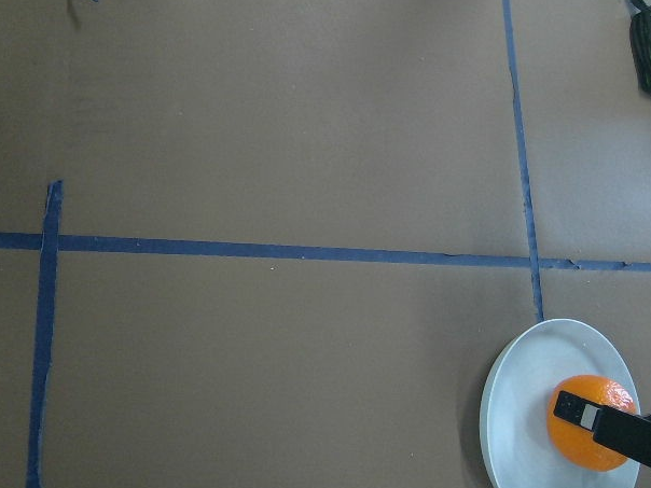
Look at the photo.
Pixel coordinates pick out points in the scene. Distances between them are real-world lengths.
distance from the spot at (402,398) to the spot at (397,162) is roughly 0.194 metres
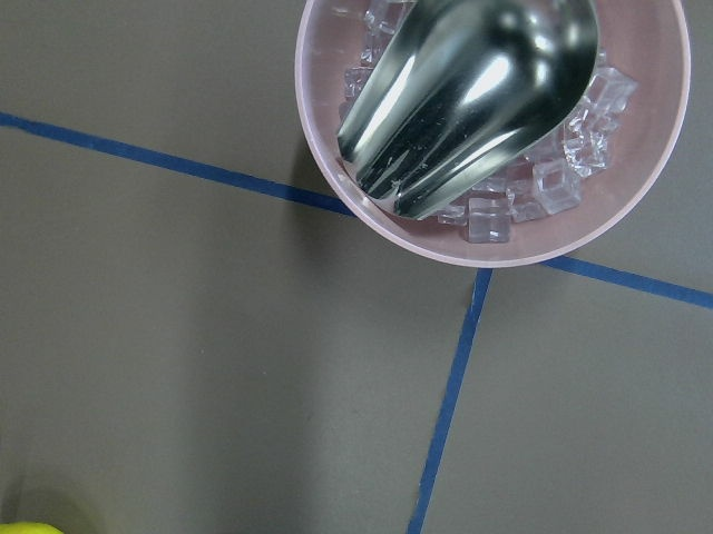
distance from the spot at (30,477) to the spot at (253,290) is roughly 0.217 metres
